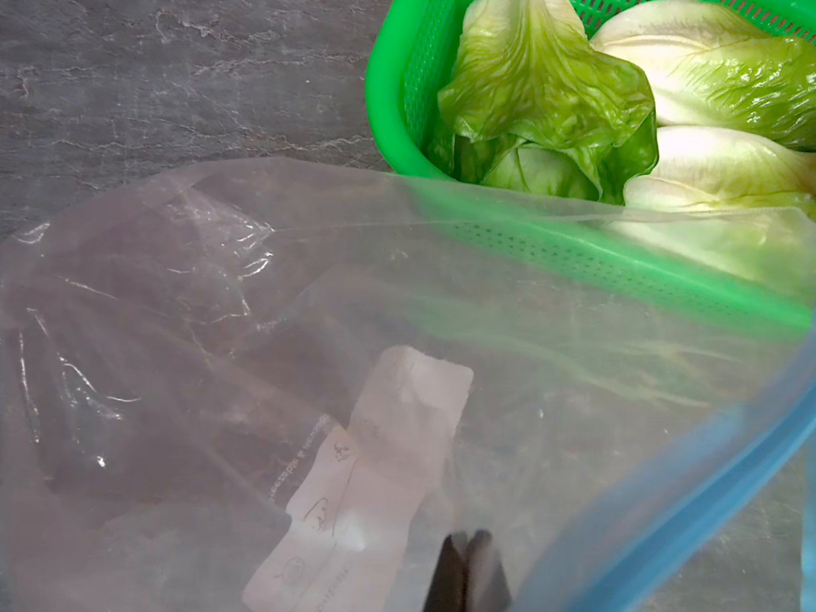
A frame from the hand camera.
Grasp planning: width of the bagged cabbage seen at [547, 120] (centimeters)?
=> 11.5 centimeters.
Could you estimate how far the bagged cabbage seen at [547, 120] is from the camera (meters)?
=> 0.230 meters.
